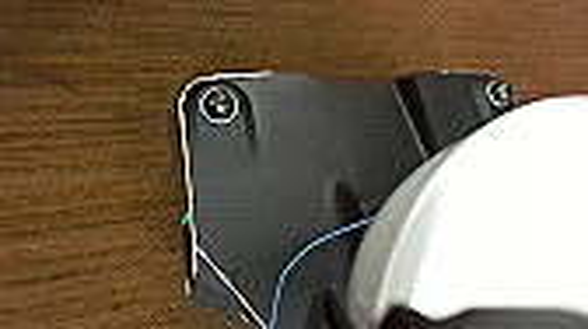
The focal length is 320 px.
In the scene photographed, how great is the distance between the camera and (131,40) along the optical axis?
0.68 metres

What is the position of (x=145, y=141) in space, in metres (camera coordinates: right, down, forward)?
(-0.302, -0.047, 0.646)

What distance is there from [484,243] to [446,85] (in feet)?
1.76

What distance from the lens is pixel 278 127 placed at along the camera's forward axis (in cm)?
48.9

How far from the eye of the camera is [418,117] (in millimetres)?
593

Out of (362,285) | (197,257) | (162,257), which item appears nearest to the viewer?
(362,285)

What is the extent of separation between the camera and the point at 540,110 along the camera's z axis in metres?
0.14

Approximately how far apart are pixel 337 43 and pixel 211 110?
44.1 centimetres

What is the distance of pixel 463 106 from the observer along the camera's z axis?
60.7cm

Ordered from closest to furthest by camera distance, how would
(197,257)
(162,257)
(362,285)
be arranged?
(362,285) → (197,257) → (162,257)

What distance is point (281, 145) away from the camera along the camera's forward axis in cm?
48.0

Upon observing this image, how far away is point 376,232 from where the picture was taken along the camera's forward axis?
0.513 ft

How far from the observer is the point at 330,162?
0.49m

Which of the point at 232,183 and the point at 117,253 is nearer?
the point at 232,183

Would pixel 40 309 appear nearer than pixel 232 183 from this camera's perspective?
No

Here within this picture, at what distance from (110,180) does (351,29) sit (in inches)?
25.65

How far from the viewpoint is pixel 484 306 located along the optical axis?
0.15m

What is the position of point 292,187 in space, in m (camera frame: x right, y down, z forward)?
(-0.002, 0.033, 0.460)

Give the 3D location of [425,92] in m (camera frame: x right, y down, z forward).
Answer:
(0.245, -0.135, 0.593)

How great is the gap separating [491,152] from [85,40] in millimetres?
793

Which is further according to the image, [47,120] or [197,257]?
[47,120]

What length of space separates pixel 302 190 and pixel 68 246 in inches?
20.78

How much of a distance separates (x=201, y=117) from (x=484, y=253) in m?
0.40
